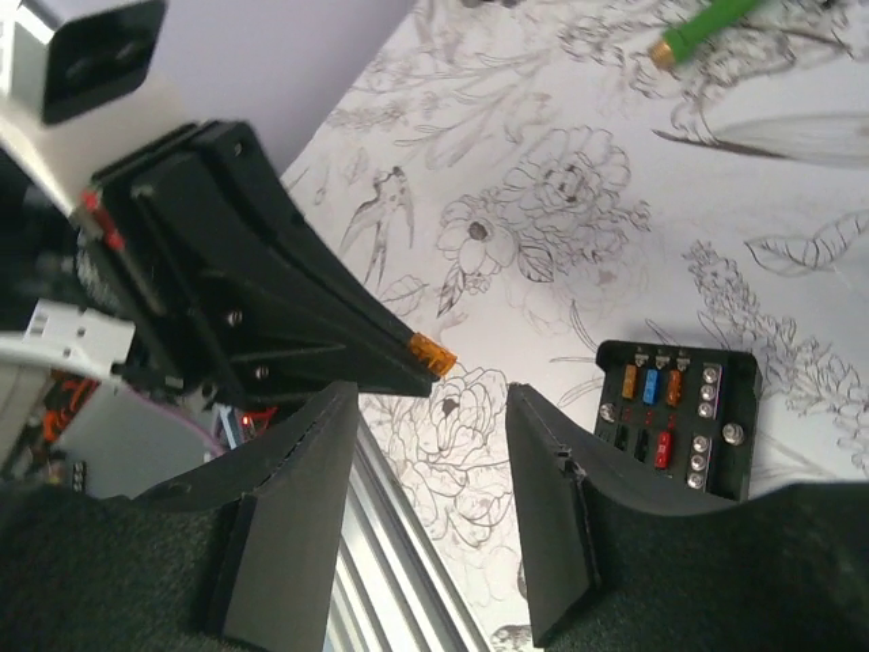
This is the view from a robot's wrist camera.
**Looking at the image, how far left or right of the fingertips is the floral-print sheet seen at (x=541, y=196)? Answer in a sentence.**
Measured left/right from the fingertips, the floral-print sheet sits 8.9 cm right.

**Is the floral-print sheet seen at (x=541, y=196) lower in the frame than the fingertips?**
No.

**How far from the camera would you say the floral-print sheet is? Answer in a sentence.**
The floral-print sheet appears at a camera distance of 43.8 cm.

